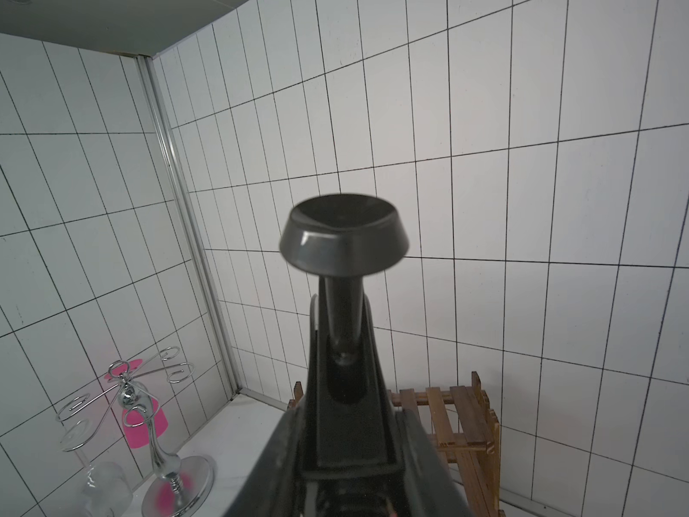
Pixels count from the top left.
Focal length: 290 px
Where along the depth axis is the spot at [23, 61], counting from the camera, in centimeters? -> 58.2 cm
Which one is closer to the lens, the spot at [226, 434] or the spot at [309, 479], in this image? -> the spot at [309, 479]
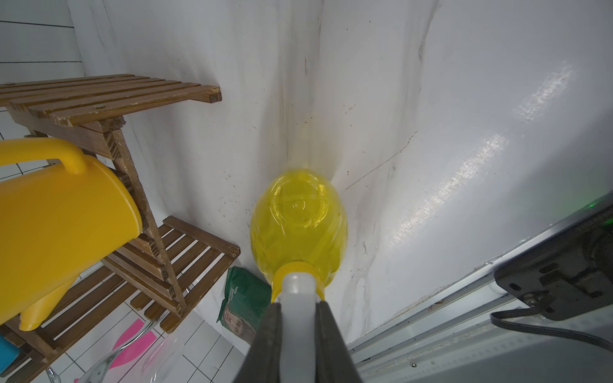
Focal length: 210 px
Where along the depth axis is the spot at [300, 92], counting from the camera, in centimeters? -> 24.6 cm
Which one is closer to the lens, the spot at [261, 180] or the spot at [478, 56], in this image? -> the spot at [478, 56]
